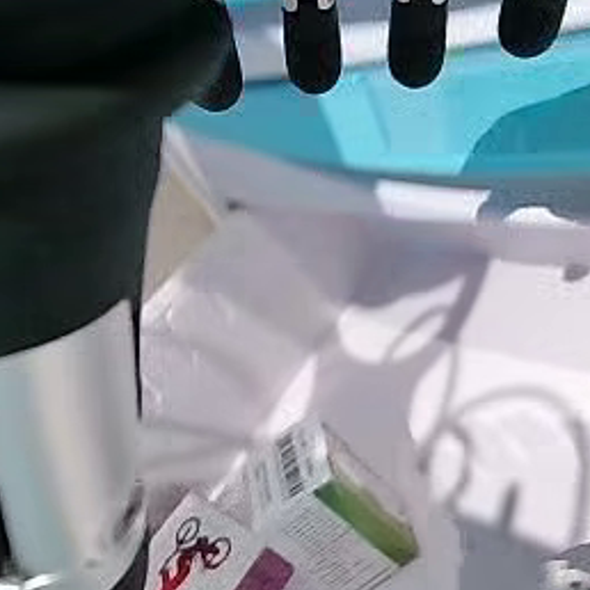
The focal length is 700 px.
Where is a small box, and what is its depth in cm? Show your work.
Pixel: (348, 547)
Endpoints: (286, 552), (369, 470)
Span in the image = sqrt((369 - 286)^2 + (552 - 470)^2) = 117 px
Real span: about 5.2 cm
Depth = focal length * real span / span in the image = 700 * 5.2 / 117 = 31.1 cm
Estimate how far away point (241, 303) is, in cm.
38.7
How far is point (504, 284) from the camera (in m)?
0.369
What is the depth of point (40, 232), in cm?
5.6
